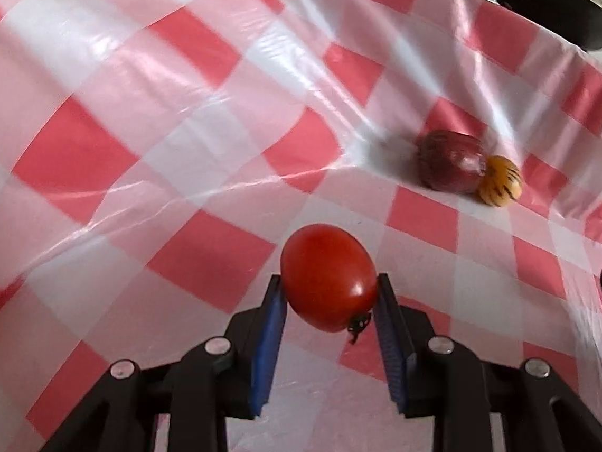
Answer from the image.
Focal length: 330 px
Q1. Which is smaller in real life, the plump tomato at (328,273) or the dark fruit at (451,160)?
A1. the plump tomato

Q2. Please state how far the plump tomato at (328,273) has to travel left/right, up/down and forward/back, in directions relative to the camera, to get to the dark fruit at (451,160). (in cm)
A2. 9.7 centimetres to the right / 5.7 centimetres up / 14.3 centimetres forward

Q3. In the photo, is the plump tomato at (328,273) right or left of the cloth at (131,110)?
A3. right

Q4. camera-relative depth of the cloth at (131,110) versus the dark fruit at (451,160): closer or farther?
A4. closer

